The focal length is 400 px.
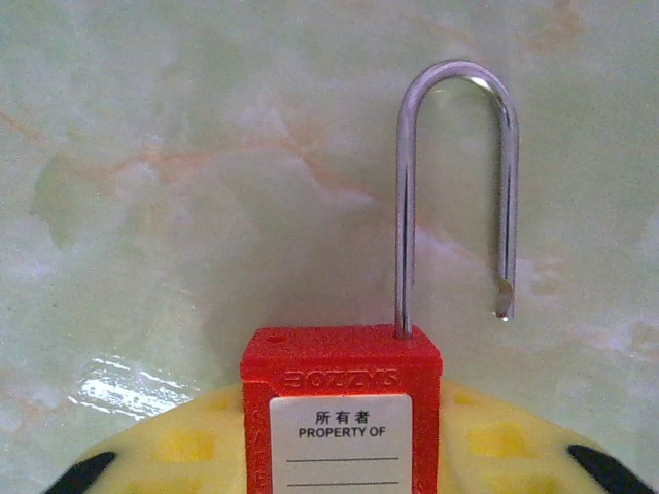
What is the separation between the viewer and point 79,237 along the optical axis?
0.299ft

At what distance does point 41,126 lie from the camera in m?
0.088

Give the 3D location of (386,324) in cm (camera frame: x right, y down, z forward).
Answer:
(1.3, 1.8, 9.5)

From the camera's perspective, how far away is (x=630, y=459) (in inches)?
4.01

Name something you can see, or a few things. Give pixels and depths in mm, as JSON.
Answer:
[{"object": "shackle", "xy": [404, 206], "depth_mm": 93}, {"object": "green marbled table", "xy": [155, 154], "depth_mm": 90}, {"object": "lock", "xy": [340, 413], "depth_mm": 74}]

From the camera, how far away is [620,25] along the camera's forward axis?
90 millimetres

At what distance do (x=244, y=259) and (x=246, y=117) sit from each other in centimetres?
3.2

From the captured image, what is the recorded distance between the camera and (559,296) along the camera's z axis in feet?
0.317

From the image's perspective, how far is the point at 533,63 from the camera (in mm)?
91

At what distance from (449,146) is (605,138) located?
0.037 metres

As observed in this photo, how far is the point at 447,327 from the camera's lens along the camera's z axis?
9.6cm

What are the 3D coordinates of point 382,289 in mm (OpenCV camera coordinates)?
(12, 10, 95)

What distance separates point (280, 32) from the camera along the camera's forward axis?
8.8 centimetres

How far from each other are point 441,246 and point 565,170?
3.4cm

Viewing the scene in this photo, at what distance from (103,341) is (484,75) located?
10.8 centimetres
